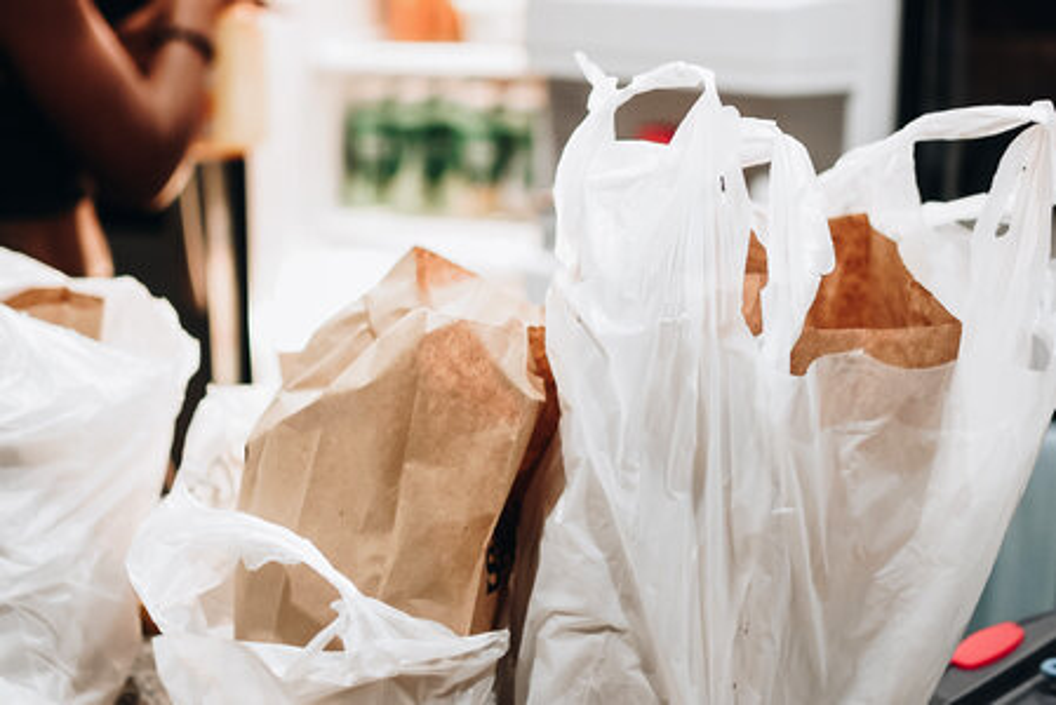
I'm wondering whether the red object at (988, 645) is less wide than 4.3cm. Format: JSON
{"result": true}
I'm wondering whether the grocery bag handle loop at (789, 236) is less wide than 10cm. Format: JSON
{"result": true}
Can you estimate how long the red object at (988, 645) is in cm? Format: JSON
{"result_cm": 5.3}
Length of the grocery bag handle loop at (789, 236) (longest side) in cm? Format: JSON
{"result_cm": 15.0}
